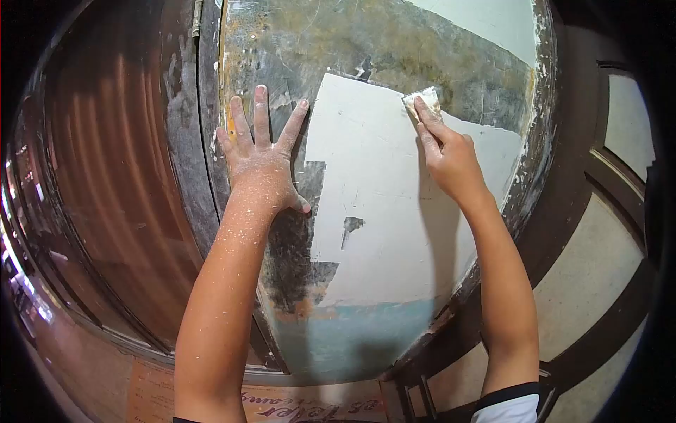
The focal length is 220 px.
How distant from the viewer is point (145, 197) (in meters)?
0.497

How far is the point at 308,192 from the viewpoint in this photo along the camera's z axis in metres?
0.336

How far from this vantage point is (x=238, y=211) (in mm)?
204

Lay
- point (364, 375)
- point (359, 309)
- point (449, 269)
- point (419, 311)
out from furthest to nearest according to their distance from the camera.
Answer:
point (364, 375)
point (419, 311)
point (359, 309)
point (449, 269)

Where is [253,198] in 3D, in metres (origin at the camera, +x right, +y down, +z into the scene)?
(-0.078, -0.017, 0.210)

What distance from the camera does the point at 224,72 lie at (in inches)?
8.51

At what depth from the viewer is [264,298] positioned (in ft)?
1.577

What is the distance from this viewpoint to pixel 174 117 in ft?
0.792

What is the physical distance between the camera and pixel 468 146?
0.754ft

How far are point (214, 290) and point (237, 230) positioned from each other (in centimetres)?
6.4

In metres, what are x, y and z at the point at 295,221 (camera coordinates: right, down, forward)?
(-0.058, 0.011, 0.364)

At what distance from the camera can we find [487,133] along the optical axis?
29.6 cm

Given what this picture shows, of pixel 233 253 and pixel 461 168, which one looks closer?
pixel 233 253

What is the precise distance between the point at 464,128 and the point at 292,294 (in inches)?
19.36

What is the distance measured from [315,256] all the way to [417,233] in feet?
0.681

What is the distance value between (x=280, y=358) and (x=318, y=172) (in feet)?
2.633

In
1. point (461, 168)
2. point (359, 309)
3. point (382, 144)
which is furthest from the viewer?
point (359, 309)

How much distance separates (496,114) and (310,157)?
34.5 cm

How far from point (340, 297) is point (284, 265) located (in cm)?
17.6

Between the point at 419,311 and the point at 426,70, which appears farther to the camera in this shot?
the point at 419,311

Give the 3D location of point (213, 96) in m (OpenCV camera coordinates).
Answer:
(-0.159, -0.163, 0.233)

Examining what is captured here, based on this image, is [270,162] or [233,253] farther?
[270,162]

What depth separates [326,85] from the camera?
247mm
